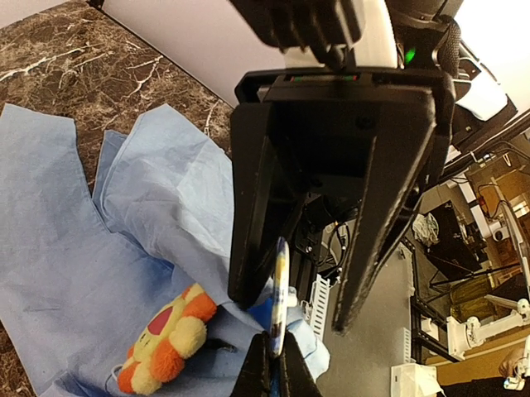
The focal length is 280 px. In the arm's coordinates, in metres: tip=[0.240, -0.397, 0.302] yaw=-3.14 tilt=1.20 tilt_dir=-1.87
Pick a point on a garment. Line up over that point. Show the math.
Garment: at (84, 289)
Where the gripper would land: (231, 354)
Error right in the image ≈ -0.066 m
Error up in the image ≈ 0.073 m
Image right, in the arm's axes = (cos(yaw), sin(yaw)) = (cos(-3.14), sin(-3.14)) = (-1.000, -0.002)
Image up, in the arm's axes = (-sin(yaw), cos(yaw)) = (0.002, -1.000)
Move = error right × image right + error up × image up = -0.066 × (-1.000, -0.002) + 0.073 × (0.002, -1.000) = (0.066, -0.073) m
New position = tip + move = (0.240, -0.397) + (0.066, -0.073) = (0.306, -0.470) m
Distance to move = √(0.066² + (-0.073)²) = 0.098 m
Lined up before the move (within 0.02 m)? 0.098 ≥ 0.02, so no
